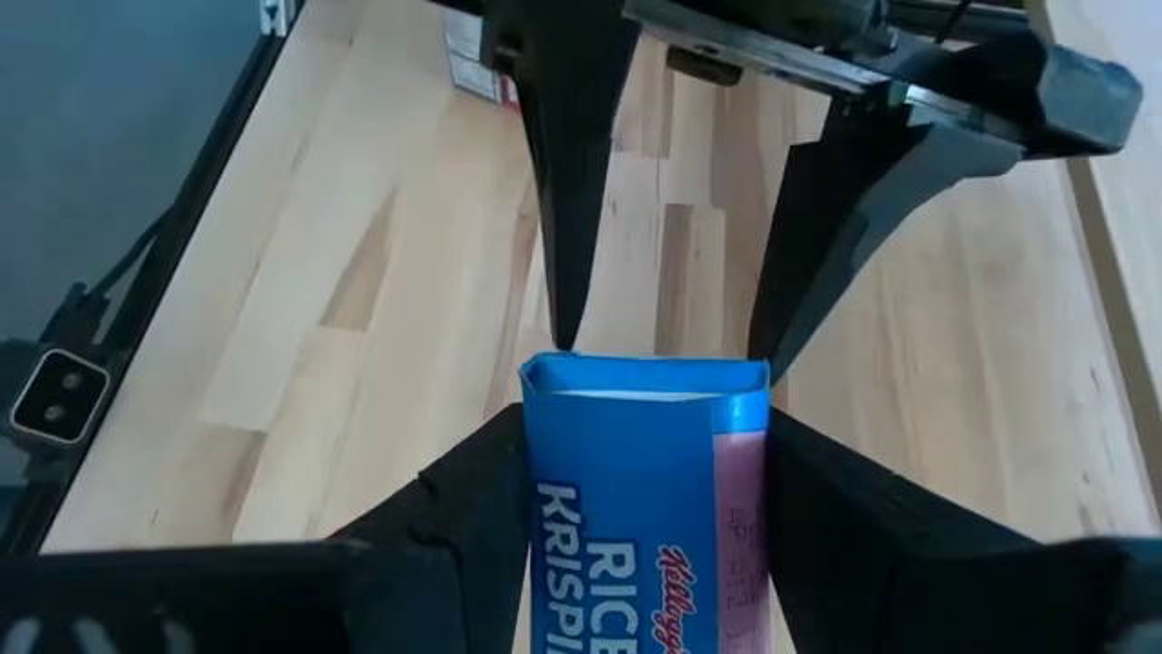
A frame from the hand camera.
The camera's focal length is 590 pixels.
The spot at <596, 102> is 10.1 in above the work surface.
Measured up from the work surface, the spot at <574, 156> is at 9.7 in.
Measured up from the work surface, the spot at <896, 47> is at 9.9 in.
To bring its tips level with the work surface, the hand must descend 9.6 in.
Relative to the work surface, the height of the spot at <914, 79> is 9.7 in.
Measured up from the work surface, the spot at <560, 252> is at 9.1 in.
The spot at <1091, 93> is 10.2 in above the work surface.
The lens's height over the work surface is 13.8 in.
